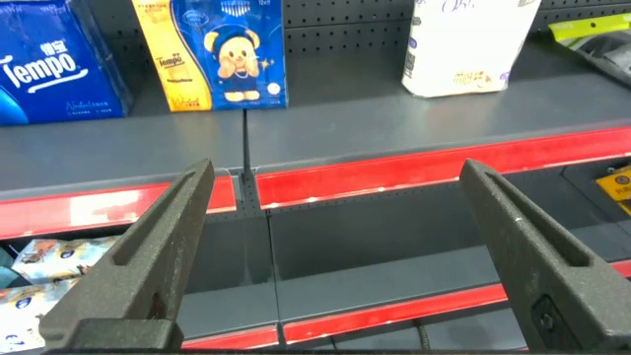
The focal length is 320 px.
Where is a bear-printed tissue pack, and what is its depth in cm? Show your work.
Pixel: (213, 37)
Edge pixels: (152, 55), (283, 51)
Apparent size = √((283 - 152)² + (55 - 51)²) = 131 px
Physical size ≈ 15.7 cm
Depth = focal length × physical size / apparent size = 320 × 15.7 / 131 = 38.4 cm
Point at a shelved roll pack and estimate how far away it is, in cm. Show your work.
Pixel: (467, 33)
Edge pixels: (408, 48), (520, 48)
Apparent size = 520 - 408 = 112 px
Physical size ≈ 15.0 cm
Depth = focal length × physical size / apparent size = 320 × 15.0 / 112 = 42.9 cm
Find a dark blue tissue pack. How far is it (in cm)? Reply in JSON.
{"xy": [62, 84], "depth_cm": 39.2}
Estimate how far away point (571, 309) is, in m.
0.073
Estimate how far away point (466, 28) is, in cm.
40.7
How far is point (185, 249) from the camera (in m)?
0.103
